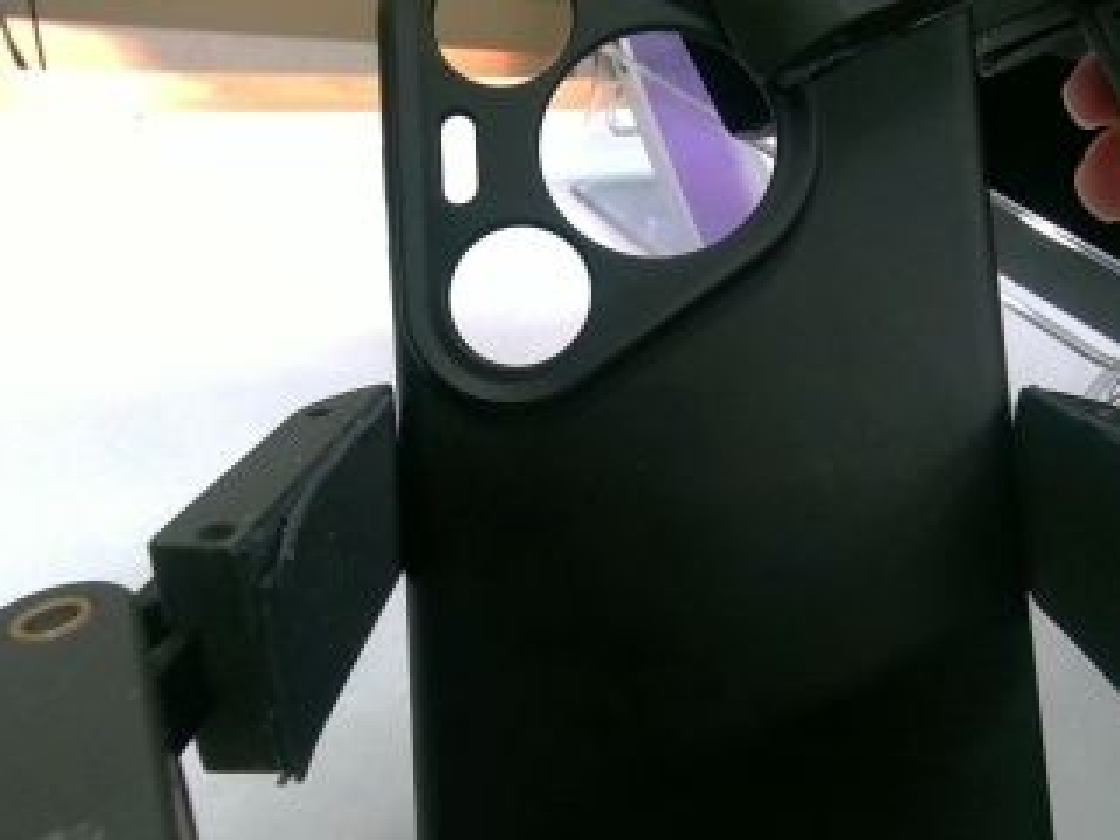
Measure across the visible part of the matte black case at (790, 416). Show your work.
Actual size ≈ 7.2 cm
Opposite edges: (401, 433), (1006, 407)
Size in the image = √((1006 - 401)² + (433 - 407)²) = 606 px
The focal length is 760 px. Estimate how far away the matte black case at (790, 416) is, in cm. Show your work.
Distance = focal length × actual size / size in the image = 760 × 7.2 / 606 = 9.0 cm
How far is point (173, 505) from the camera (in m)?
0.188
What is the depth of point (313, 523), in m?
0.070
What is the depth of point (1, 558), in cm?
16.6
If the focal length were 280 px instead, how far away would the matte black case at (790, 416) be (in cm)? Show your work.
Distance = focal length × actual size / size in the image = 280 × 7.2 / 606 = 3.3 cm
